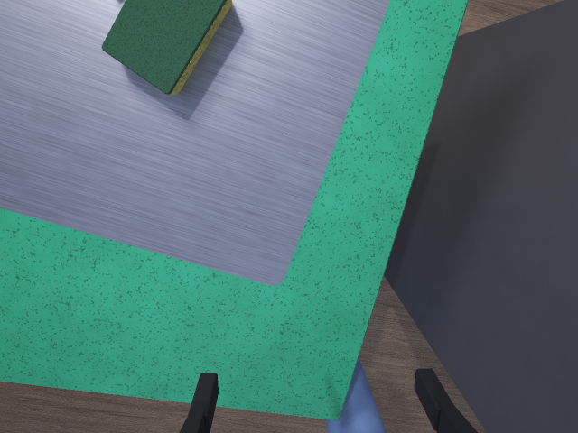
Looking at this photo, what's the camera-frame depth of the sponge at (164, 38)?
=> 31.2 cm
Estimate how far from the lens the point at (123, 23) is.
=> 30.7 cm
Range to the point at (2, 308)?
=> 42.1 cm
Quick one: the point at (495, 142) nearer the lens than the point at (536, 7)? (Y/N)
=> Y
